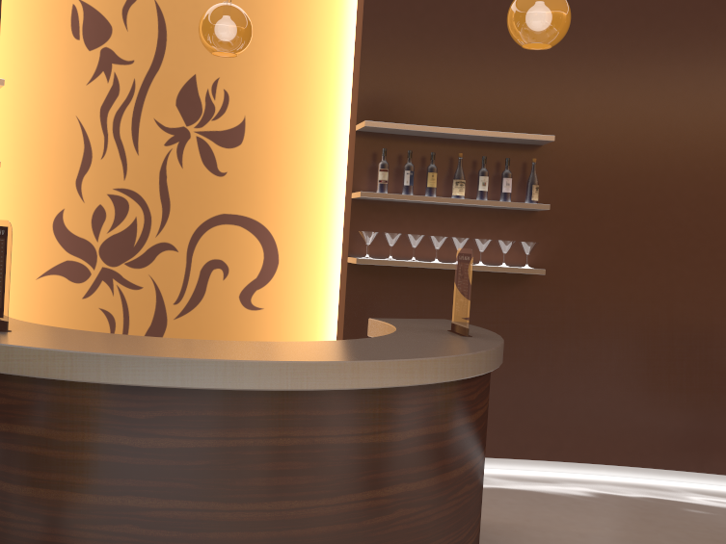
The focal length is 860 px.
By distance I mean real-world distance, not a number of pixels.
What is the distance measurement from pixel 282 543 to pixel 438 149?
3.38m

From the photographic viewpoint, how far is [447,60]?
18.7 ft

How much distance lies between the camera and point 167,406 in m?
2.82

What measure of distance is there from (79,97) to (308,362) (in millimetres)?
3590

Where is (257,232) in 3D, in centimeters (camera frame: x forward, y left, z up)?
(617, 76, 29)

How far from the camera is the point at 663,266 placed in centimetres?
583

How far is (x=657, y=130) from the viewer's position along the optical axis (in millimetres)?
5808

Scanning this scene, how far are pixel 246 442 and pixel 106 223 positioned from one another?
333 cm

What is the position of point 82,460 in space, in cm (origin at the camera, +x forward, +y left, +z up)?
(283, 94, -63)

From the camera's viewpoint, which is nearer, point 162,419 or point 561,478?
point 162,419

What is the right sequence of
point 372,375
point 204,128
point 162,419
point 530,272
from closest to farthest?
point 162,419
point 372,375
point 530,272
point 204,128

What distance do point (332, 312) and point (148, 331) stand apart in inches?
53.5

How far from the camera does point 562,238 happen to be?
5.83 m

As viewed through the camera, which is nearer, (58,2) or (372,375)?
(372,375)

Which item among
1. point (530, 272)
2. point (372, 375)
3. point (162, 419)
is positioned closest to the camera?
point (162, 419)

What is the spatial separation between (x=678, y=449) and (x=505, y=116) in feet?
8.32

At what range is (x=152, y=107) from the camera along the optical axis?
5.85m

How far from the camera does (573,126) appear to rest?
581 centimetres

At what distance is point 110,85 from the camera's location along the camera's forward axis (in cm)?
574

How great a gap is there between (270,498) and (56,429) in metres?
0.76

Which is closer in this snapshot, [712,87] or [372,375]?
[372,375]

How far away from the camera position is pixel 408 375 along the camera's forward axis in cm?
312

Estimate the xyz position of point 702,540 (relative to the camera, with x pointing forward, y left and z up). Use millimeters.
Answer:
(4750, -1850, -1468)
